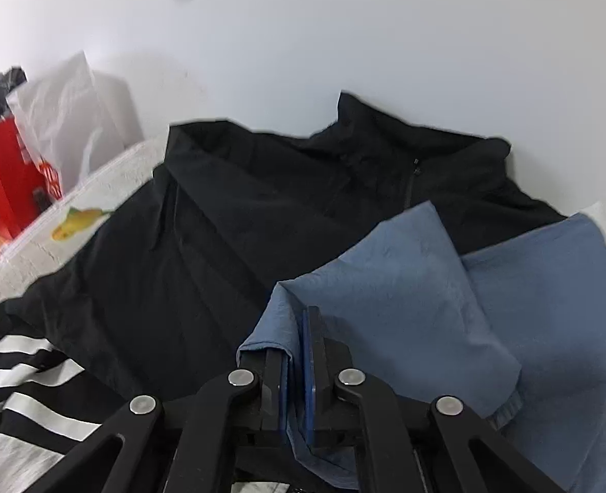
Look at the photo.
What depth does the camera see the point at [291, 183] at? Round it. Maybe 0.31 m.
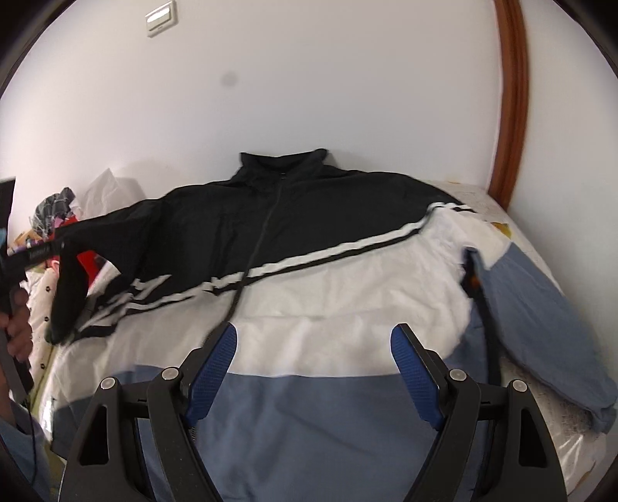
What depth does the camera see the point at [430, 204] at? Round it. Maybe 0.37 m.
